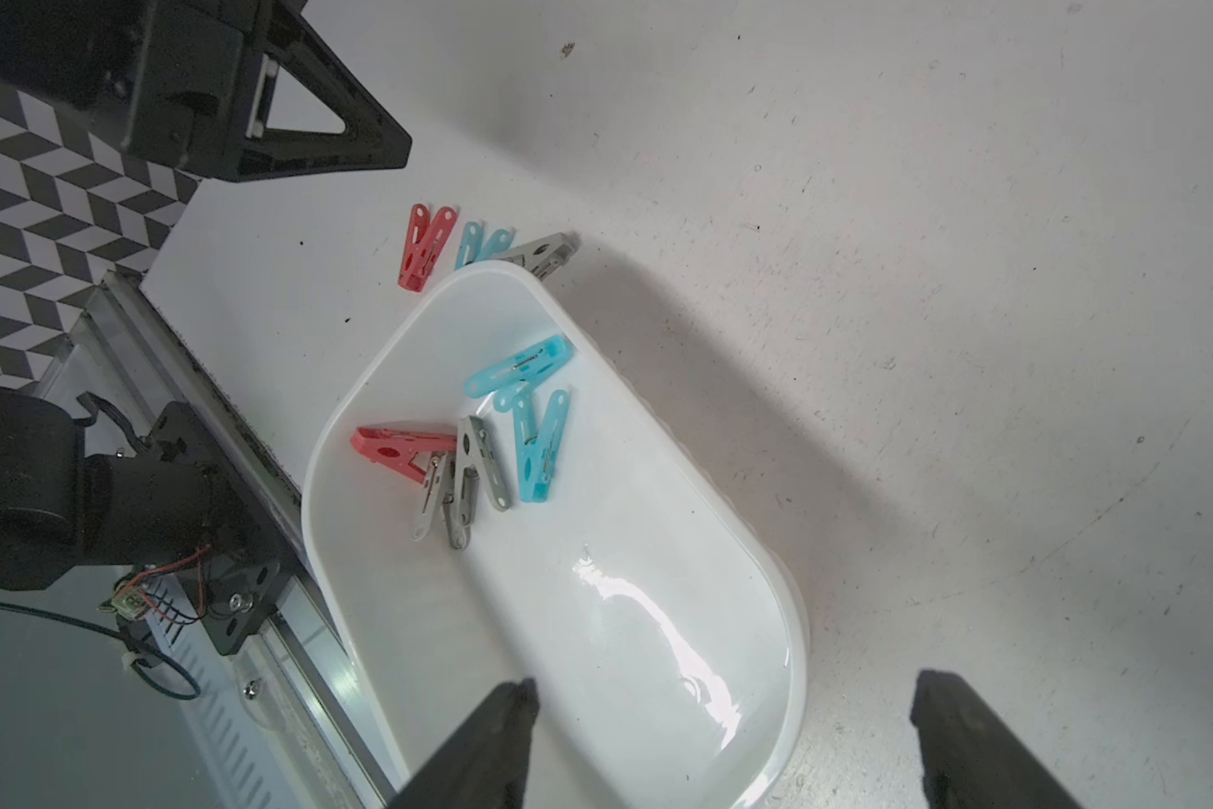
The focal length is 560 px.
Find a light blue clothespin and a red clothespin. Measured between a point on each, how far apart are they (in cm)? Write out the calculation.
Light blue clothespin: pixel (534, 441), depth ~ 30.1 cm
Red clothespin: pixel (428, 233), depth ~ 36.3 cm
Difference in the image plane ~ 14.6 cm
Depth difference = 36.3 - 30.1 = 6.2 cm
Distance = sqrt(difference in the image plane**2 + depth difference**2) = sqrt(14.6**2 + 6.2**2) = 15.9 cm
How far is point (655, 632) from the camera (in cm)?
25.5
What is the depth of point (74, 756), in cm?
37.3
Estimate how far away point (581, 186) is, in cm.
32.7
